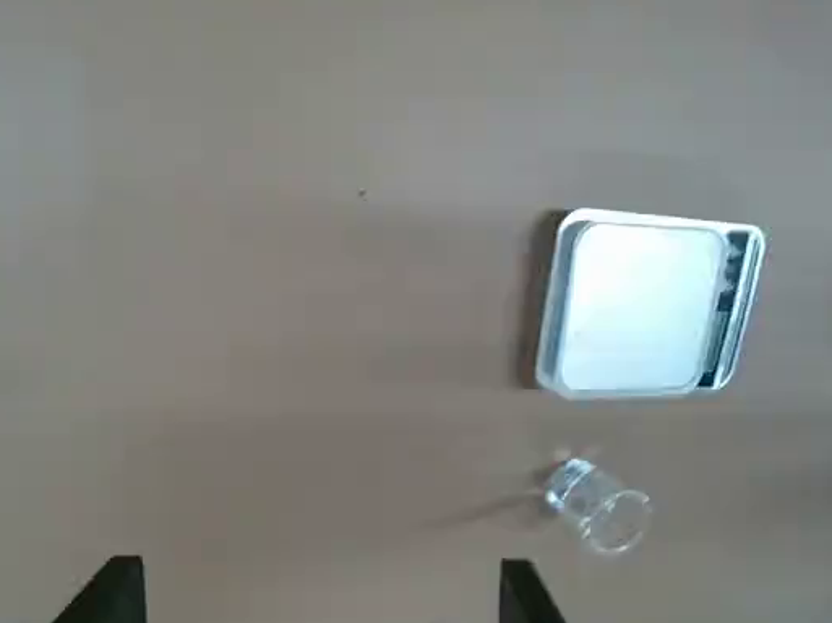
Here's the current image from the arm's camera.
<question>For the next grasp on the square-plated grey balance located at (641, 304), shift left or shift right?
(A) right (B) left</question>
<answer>(A) right</answer>
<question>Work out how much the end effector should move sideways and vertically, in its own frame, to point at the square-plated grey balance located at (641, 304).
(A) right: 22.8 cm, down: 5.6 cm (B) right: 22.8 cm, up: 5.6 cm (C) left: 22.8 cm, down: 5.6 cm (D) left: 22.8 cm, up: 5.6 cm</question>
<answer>(B) right: 22.8 cm, up: 5.6 cm</answer>
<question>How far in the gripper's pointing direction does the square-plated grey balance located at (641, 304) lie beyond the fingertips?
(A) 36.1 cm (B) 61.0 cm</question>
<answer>(A) 36.1 cm</answer>
